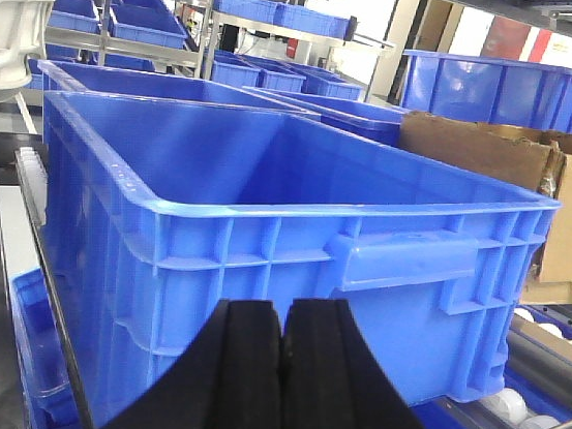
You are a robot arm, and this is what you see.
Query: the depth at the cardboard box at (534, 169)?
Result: Around 640 mm.
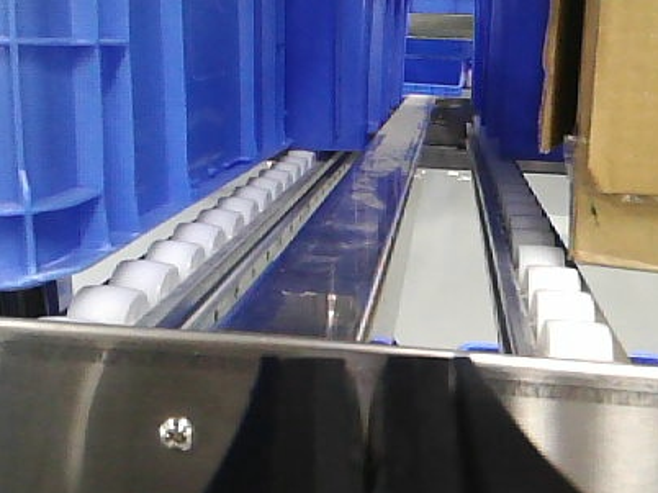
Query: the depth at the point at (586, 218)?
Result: Around 352 mm.
